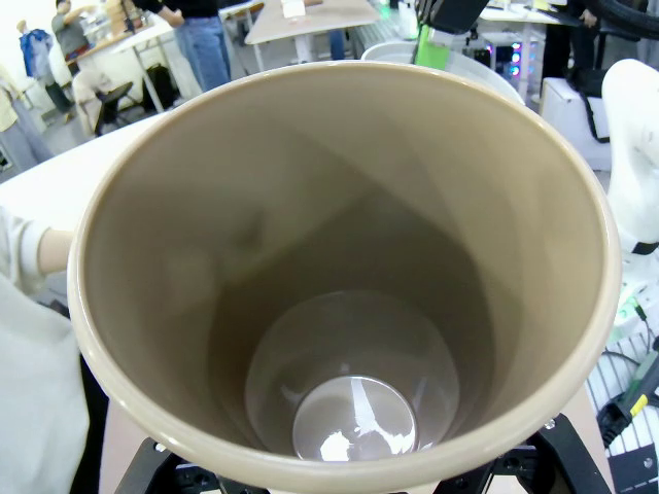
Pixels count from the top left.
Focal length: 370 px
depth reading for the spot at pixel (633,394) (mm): 415
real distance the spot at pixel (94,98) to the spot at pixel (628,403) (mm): 3858
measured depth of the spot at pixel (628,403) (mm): 409
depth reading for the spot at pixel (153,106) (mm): 3117
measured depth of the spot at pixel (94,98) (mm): 2634
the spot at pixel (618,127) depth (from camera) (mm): 381
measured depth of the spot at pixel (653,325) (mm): 472
